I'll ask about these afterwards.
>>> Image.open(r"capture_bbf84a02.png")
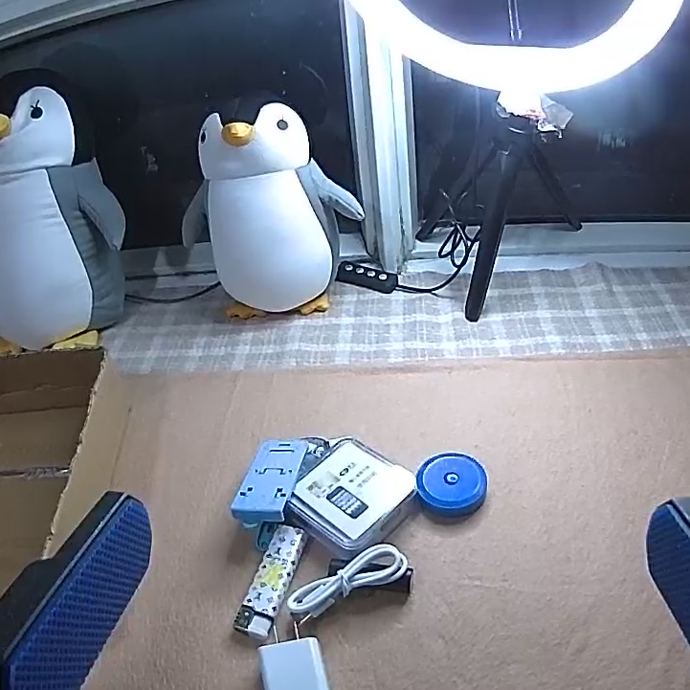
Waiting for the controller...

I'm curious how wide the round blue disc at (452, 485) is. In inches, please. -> Probably around 1.9 inches.
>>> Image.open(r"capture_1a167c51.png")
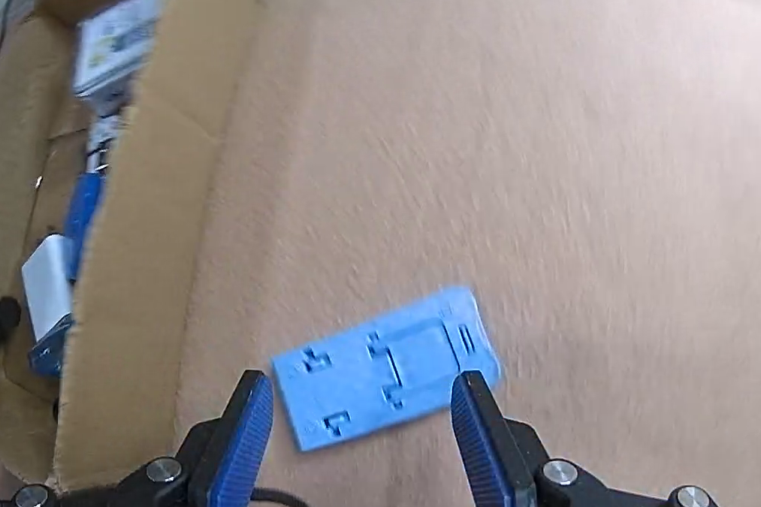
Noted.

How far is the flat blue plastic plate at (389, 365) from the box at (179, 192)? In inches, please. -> 4.2 inches
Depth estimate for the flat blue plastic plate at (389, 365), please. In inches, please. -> It's roughly 6.2 inches from the lens.
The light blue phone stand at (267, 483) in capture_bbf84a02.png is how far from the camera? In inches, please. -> Maybe 15.0 inches.
